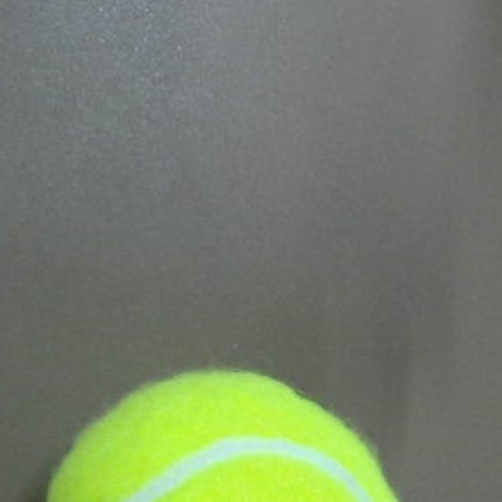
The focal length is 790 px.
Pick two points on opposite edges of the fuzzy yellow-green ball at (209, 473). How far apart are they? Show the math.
Physical size: about 6.6 cm
Edge pixels: (55, 473), (383, 473)
Size in the image = 383 - 55 = 328 px
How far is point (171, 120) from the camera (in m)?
0.198
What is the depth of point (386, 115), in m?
0.215
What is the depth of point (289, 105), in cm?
20.8
